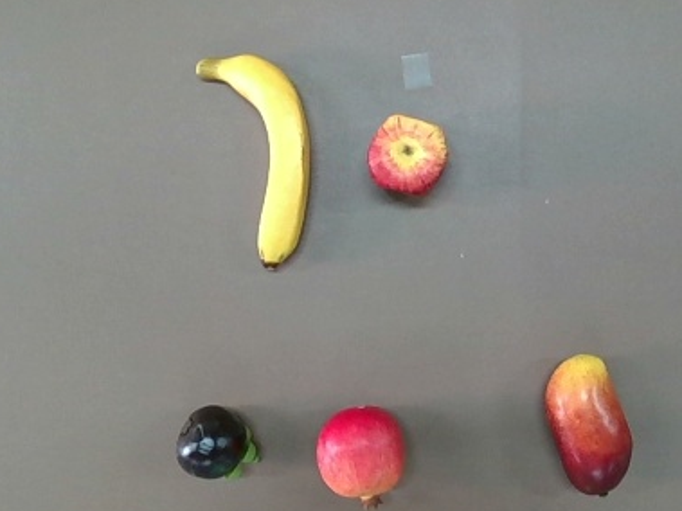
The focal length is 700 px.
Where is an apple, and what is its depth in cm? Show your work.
Pixel: (407, 157)
Edges: (372, 144), (444, 168)
Size in the image = sqrt((444 - 372)^2 + (168 - 144)^2) = 76 px
Actual size ≈ 6.1 cm
Distance from the camera = focal length * actual size / size in the image = 700 * 6.1 / 76 = 56.2 cm
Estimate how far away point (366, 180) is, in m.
0.62
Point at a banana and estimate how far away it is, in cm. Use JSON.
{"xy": [251, 76], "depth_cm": 59.0}
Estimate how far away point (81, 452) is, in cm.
64.6
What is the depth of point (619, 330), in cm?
62.2
